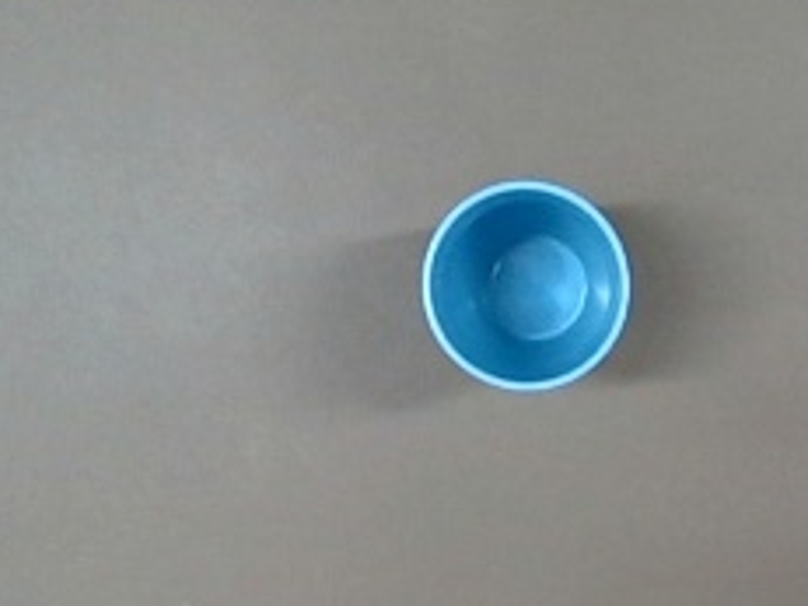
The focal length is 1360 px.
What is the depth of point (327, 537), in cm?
62.8
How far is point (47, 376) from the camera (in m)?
0.62
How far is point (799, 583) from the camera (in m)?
0.63
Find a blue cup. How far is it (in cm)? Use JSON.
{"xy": [522, 260], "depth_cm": 60.1}
